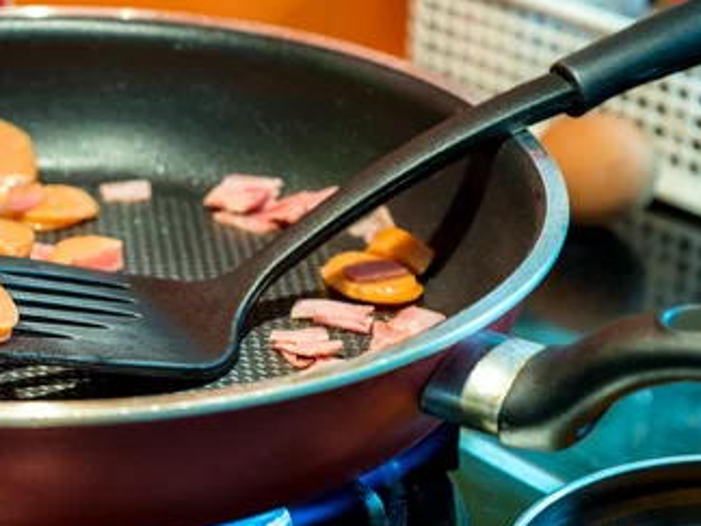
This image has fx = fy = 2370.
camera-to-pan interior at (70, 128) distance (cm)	77.9
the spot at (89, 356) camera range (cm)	59.6
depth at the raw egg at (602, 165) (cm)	81.5
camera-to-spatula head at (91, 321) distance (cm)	61.6
